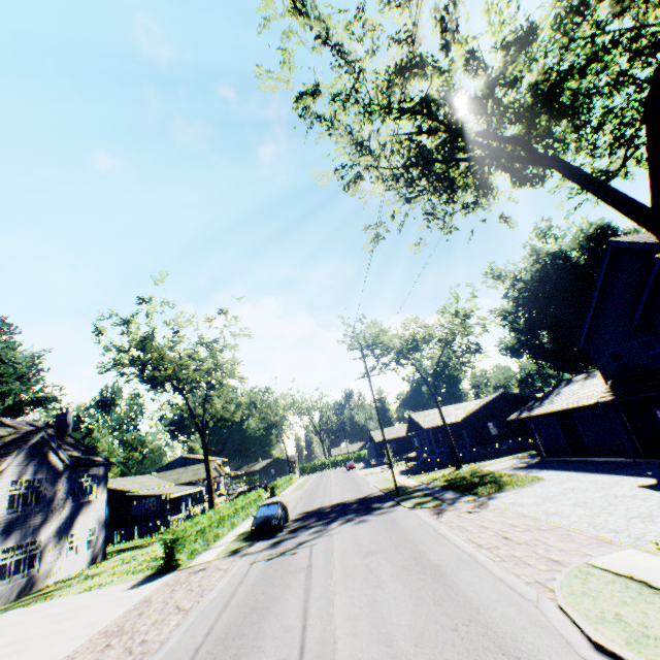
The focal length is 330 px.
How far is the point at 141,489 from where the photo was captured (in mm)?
38875

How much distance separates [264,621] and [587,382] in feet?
87.4

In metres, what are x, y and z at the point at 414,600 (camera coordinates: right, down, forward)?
(2.11, 6.80, 8.29)

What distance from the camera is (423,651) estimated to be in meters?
6.29

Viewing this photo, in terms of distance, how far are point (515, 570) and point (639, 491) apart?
8594mm

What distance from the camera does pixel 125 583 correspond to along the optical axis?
16484 millimetres

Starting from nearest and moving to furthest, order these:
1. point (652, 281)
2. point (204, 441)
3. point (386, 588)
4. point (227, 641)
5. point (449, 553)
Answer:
point (227, 641) → point (386, 588) → point (449, 553) → point (652, 281) → point (204, 441)

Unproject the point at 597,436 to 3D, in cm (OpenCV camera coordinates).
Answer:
(1749, 697, 2156)

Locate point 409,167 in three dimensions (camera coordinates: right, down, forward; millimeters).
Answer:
(2916, -5925, 12039)

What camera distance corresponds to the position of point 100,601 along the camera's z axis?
14.2 meters

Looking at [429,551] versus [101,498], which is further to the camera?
[101,498]

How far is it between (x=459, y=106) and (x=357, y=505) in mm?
24207

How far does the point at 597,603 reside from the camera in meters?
6.39

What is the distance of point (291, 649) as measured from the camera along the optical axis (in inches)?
289

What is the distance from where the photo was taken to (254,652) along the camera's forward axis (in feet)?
24.7

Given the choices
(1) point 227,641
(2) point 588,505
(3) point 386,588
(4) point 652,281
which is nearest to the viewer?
(1) point 227,641

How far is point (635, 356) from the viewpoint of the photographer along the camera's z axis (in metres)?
17.9

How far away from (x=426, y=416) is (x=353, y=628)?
38241 mm

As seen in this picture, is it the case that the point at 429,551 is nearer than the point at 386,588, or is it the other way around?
the point at 386,588

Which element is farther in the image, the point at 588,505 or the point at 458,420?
the point at 458,420

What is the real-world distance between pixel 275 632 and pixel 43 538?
844 inches

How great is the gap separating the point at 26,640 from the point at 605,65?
92.8ft

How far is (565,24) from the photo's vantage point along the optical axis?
867 cm
